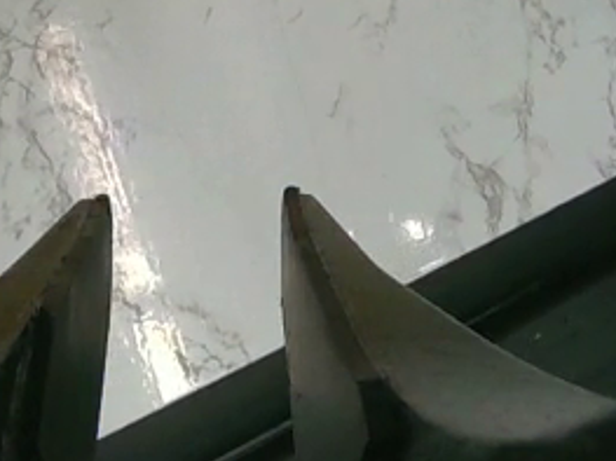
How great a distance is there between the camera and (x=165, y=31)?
305 millimetres

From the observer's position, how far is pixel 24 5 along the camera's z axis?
279 millimetres

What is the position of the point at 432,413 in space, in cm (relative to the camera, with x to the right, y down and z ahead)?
(0.9, 1.3, 7.0)

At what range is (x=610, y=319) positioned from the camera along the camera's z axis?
0.430 m

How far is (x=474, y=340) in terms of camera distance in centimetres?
9.4

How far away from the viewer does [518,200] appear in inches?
15.60

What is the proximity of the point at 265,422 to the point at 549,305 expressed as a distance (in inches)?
5.45

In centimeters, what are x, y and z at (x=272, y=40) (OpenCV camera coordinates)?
(-1.3, -6.8, 32.6)

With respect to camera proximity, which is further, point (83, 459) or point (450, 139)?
point (450, 139)

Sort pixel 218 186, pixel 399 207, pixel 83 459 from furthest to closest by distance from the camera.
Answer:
pixel 399 207
pixel 218 186
pixel 83 459

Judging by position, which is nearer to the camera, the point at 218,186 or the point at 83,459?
the point at 83,459

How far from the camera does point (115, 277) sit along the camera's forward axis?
1.021ft

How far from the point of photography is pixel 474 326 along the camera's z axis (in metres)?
0.396

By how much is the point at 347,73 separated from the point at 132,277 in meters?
0.110

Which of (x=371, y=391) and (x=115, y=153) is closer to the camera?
(x=371, y=391)

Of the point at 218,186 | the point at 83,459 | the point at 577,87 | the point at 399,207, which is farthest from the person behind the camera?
the point at 577,87

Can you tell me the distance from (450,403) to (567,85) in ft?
1.145

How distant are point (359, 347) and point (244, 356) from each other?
0.842ft

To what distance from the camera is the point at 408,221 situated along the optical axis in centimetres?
36.9

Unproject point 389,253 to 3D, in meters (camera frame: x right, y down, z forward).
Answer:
(0.031, 0.008, 0.367)

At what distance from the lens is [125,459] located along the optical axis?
1.070 ft

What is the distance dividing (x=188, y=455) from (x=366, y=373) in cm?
26.9

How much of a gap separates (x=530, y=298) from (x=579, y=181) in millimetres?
55
